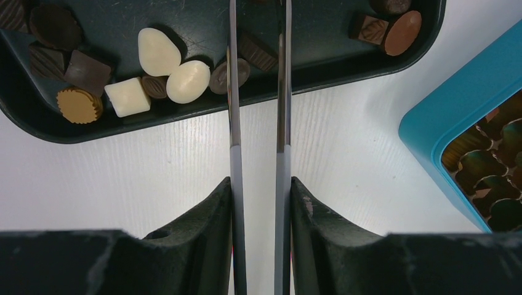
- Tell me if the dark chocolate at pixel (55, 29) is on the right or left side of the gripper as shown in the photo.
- left
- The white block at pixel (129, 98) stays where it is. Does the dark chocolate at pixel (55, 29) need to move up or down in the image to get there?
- down
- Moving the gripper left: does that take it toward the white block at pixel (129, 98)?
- yep
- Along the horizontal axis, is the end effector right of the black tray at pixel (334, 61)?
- nope
